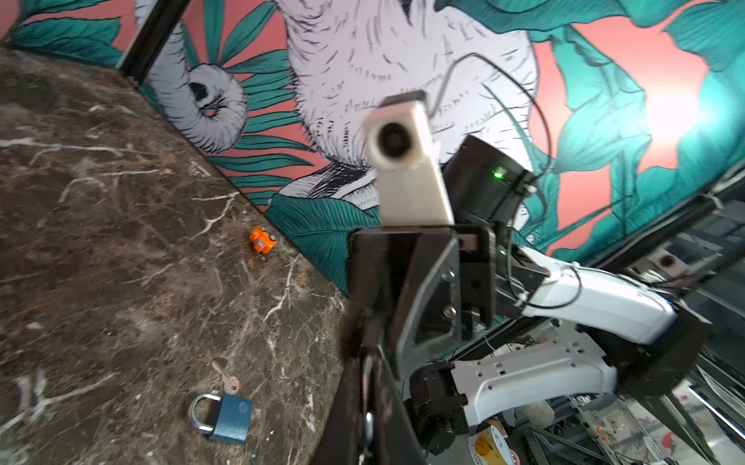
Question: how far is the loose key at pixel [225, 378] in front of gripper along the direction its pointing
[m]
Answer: Close to 0.134 meters.

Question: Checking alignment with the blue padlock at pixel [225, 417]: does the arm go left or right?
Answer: Left, judging by the image.

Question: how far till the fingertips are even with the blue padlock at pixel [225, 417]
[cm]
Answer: That'd be 9.4 centimeters.

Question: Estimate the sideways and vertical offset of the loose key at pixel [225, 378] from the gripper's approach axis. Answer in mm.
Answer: Move the gripper 157 millimeters to the left and 194 millimeters down.

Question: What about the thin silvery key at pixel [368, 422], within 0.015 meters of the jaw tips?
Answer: No

